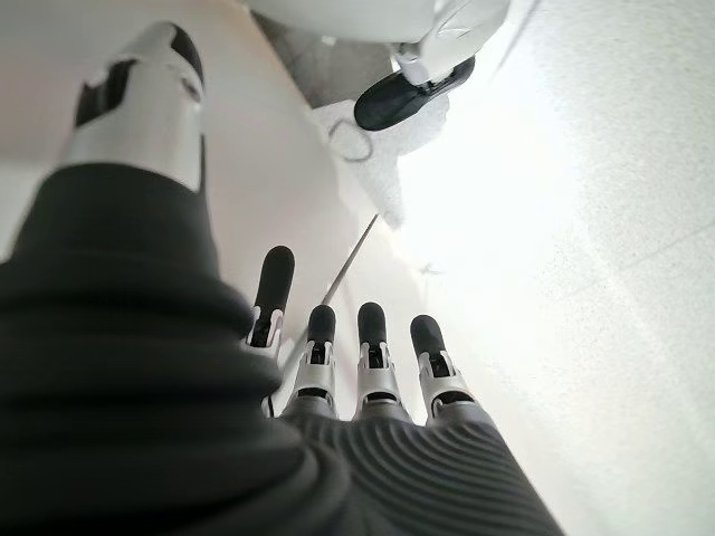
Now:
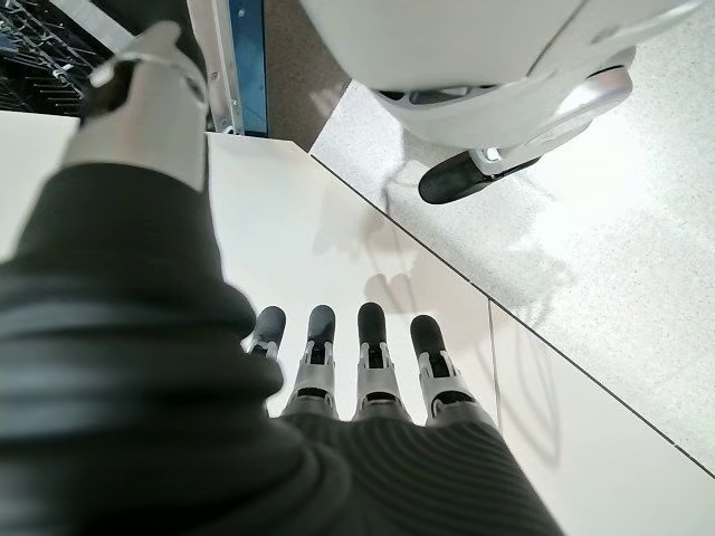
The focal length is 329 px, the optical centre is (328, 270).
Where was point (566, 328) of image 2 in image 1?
[426, 266]
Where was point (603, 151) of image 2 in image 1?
[502, 101]
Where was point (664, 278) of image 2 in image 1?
[513, 235]
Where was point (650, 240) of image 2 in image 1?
[513, 198]
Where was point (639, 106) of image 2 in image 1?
[543, 66]
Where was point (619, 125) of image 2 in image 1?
[521, 79]
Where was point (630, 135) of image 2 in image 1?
[527, 92]
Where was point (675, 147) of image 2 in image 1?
[558, 115]
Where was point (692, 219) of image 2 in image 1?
[550, 186]
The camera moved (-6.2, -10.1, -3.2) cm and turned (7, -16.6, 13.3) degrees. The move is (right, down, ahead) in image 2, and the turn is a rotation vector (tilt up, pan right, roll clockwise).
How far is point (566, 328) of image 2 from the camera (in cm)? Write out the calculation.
In image 1: (426, 266)
Lens distortion: small
Without the rotation = (426, 266) rotated by (-7, 16.6, -13.3) degrees = (543, 271)
Shift in y = 271 - 328 = -57 px
Pixels from centre = 271 - 270 = 1 px
Depth = (focal length * move down - pixels from centre * move ahead) / shift = (329 * (-10.1) - 1 * (-3.2)) / (-57) = (-3322.9 - (-3.2)) / (-57) = -3319.7 / (-57) = 58.2 cm
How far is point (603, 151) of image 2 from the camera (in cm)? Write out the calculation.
In image 1: (502, 101)
Lens distortion: small
Without the rotation = (502, 101) rotated by (-7, 16.6, -13.3) degrees = (581, 70)
Shift in y = 70 - 151 = -81 px
Pixels from centre = 70 - 270 = -200 px
Depth = (focal length * move down - pixels from centre * move ahead) / shift = (329 * (-10.1) - (-200) * (-3.2)) / (-81) = (-3322.9 - 640) / (-81) = -3962.9 / (-81) = 48.9 cm
